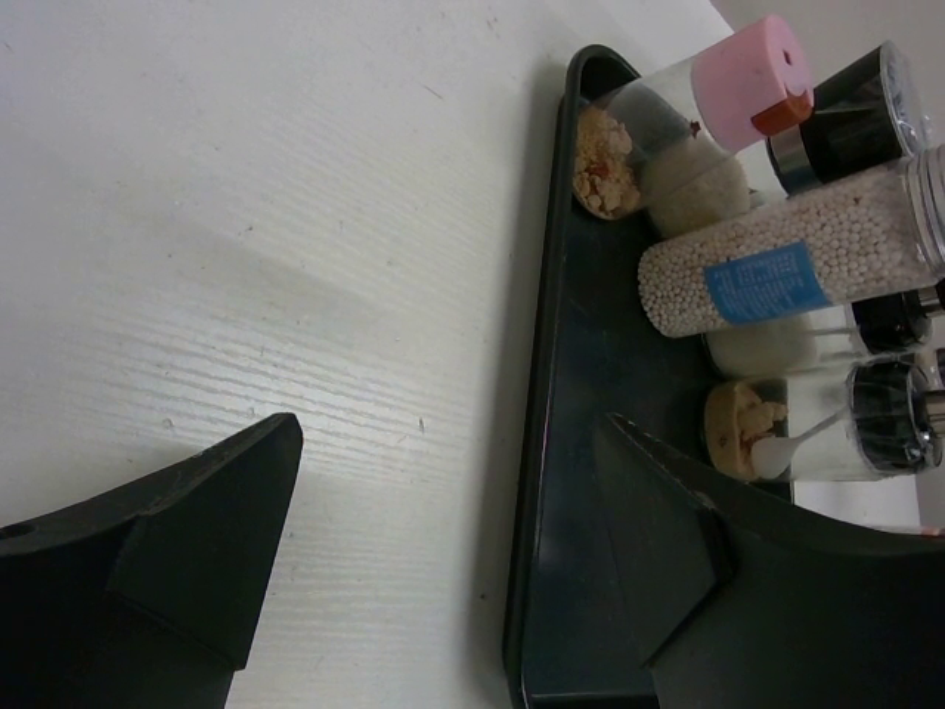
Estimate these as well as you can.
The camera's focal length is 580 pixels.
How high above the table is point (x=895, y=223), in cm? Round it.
About 13 cm
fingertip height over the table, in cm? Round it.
About 6 cm
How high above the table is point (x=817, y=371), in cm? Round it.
About 6 cm
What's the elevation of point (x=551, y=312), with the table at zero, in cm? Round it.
About 2 cm
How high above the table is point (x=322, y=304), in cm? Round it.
About 0 cm
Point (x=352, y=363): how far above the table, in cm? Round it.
About 0 cm
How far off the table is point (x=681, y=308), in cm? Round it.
About 2 cm
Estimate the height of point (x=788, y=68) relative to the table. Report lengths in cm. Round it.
About 11 cm
